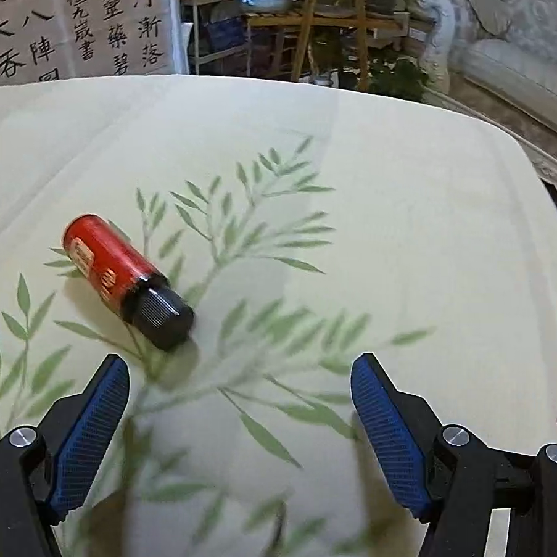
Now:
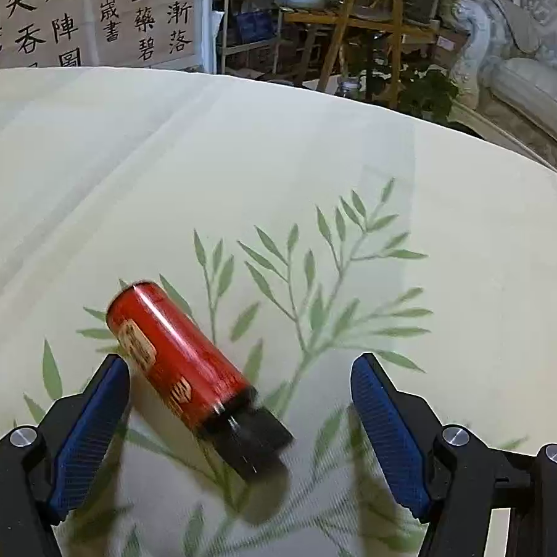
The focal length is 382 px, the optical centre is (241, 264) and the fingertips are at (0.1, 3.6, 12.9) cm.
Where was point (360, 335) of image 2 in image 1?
[266, 247]
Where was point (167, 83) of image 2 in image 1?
[125, 85]
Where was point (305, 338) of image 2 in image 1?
[218, 252]
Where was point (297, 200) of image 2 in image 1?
[222, 159]
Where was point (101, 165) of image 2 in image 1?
[68, 152]
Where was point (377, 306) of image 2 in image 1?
[282, 226]
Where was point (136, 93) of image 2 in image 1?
[99, 95]
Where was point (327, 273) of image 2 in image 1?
[241, 206]
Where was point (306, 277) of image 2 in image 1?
[223, 211]
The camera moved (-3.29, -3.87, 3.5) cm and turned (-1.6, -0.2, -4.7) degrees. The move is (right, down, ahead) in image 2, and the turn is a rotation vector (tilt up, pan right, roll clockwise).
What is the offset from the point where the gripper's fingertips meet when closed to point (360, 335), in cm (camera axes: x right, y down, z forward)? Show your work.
Same point in image 1: (266, 247)
Lens distortion: small
With the camera's turn undone = (266, 247) rotated by (1.6, 0.2, 4.7) degrees = (269, 238)
Disparity in y = 238 − 335 = -97 px
Pixels from centre = 238 − 264 = -26 px
Depth = (focal length × move down − pixels from centre × move ahead) ÷ disparity = (382 × (-3.87) − (-26) × 3.5) ÷ (-97) = (-1478.34 − (-91)) ÷ (-97) = -1387.34 ÷ (-97) = 14.3 cm
Right of the camera ≈ 4.7 cm
Down from the camera ≈ 2.8 cm
Offset = (right, down, depth) − fingertips = (4.7, 2.8, 14.3) − (0.1, 3.6, 12.9) = (4.6, -0.8, 1.4) cm
Between the fingers? no
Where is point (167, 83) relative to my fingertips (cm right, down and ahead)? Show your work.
Same point in image 1: (125, 85)
Lens distortion: too large to triangulate
Depth by eye ≈ 27.7 cm
Right of the camera ≈ -5.9 cm
Down from the camera ≈ -14.5 cm
Offset = (right, down, depth) − fingertips = (-5.9, -14.5, 27.7) − (0.1, 3.6, 12.9) = (-6.0, -18.1, 14.8) cm
Between the fingers? no
